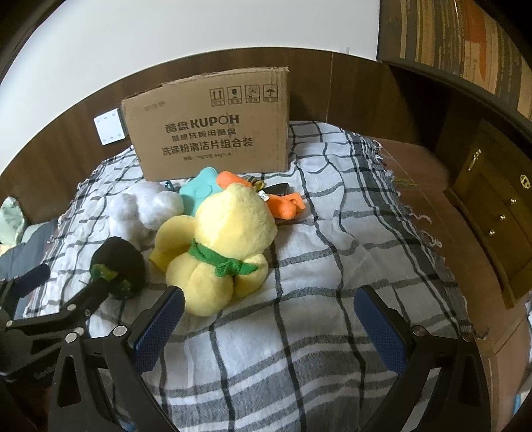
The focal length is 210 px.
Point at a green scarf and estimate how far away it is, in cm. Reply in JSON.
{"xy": [226, 266], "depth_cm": 15.3}
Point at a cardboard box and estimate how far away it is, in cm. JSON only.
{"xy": [209, 126], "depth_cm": 23.5}
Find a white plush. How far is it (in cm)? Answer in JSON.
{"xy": [143, 209], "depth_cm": 19.4}
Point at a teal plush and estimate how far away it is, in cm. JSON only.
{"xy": [199, 191], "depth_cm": 22.0}
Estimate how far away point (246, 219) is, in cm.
14.8
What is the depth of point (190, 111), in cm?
21.7
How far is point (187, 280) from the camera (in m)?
0.140
